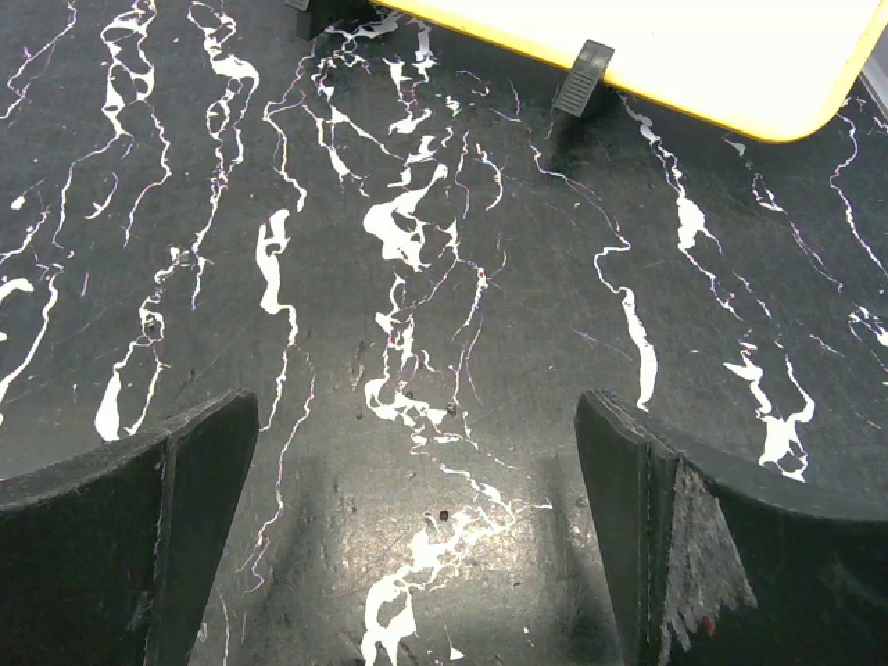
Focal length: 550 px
Along the approach vector, what's the offset from the TCP to the whiteboard located at [625, 35]? Measure in inches.
Answer: 6.5 inches
Is the gripper to the left of the whiteboard located at [625, 35] in the image? Answer yes or no.
Answer: yes
